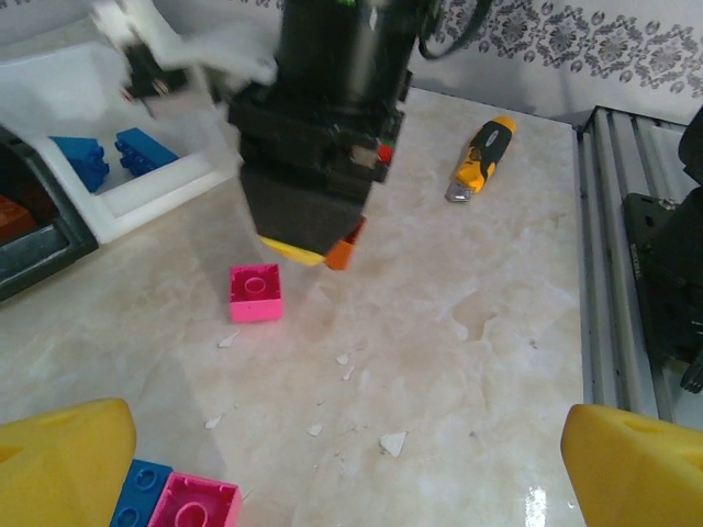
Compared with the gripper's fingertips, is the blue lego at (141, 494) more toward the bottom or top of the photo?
The blue lego at (141, 494) is nearer the bottom of the photo than the gripper's fingertips.
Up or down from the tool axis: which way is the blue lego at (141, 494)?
To aim directly at the blue lego at (141, 494), the end effector must shift, in its own frame, down.
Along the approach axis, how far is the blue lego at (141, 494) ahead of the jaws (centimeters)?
Approx. 5.3 centimeters.
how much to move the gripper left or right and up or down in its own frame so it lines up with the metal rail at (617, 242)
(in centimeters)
Move the gripper 23.0 centimeters right and 6.9 centimeters down.
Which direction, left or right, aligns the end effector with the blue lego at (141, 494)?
I'm going with left.
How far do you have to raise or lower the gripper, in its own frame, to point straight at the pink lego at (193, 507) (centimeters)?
In the gripper's frame, the vertical correction needed to align with the pink lego at (193, 507) is 10.1 centimeters down.
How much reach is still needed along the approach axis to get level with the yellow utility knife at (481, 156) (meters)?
About 0.348 meters.
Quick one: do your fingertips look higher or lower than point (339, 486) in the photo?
In the photo, the fingertips appear higher than point (339, 486).
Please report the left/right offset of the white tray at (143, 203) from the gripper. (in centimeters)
Maybe 14.2 centimeters left.
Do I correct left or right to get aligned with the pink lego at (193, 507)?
For the pink lego at (193, 507), it's left.
